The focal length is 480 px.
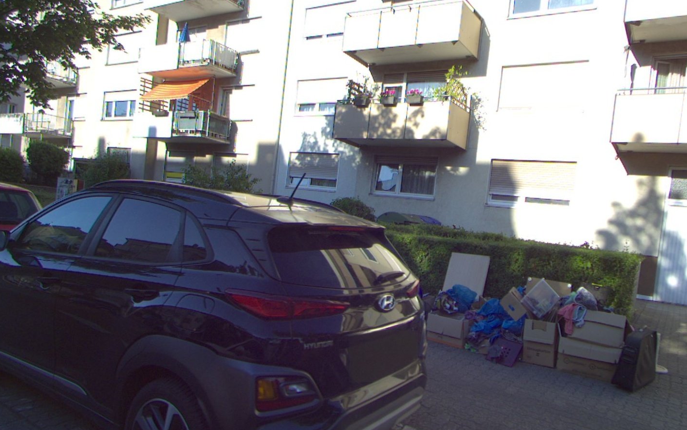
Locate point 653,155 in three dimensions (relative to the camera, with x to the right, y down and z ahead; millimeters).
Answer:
(7896, -1482, 11511)

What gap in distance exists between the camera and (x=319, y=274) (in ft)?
8.50

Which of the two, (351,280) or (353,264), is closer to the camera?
(351,280)

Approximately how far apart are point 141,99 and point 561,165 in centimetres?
1996

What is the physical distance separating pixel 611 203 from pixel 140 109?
21.4 meters

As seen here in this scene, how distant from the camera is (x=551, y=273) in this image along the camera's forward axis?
593cm

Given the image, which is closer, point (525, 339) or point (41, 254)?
point (41, 254)

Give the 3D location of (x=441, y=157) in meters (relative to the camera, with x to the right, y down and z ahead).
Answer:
(3.15, -1.75, 15.04)

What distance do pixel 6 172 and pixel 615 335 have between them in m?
26.9

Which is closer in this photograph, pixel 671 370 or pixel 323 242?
pixel 323 242

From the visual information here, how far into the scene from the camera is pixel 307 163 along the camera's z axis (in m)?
18.6

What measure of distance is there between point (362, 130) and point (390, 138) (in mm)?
1138

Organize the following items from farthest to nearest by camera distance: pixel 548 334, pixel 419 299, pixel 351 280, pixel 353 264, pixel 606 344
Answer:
pixel 548 334 → pixel 606 344 → pixel 419 299 → pixel 353 264 → pixel 351 280

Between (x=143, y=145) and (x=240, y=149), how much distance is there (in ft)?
20.3

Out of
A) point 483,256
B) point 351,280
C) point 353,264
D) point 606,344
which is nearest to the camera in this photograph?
point 351,280

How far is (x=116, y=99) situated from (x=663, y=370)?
2668 cm

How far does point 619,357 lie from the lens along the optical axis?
470 centimetres

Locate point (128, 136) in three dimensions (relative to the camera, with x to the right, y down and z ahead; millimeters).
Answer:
(-10471, -3650, 24858)

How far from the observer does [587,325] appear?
16.3 feet

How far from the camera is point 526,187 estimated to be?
13.5 meters

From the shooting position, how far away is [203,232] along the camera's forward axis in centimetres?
252

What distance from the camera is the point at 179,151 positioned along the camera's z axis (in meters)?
23.3

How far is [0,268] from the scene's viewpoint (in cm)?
337
